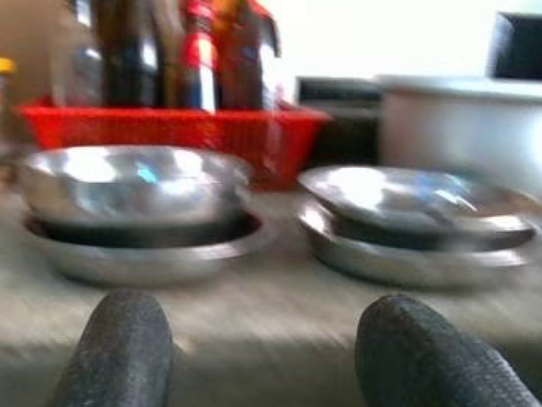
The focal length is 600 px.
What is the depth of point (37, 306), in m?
0.33
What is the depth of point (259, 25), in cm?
62.5
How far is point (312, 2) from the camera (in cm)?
82.2
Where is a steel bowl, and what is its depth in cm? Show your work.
Pixel: (94, 189)
Endpoints: (21, 189), (247, 189)
Size in the image = 247 − 21 = 226 px
Actual size ≈ 14.2 cm
Depth = focal length × actual size ÷ size in the image = 600 × 14.2 ÷ 226 = 37.7 cm
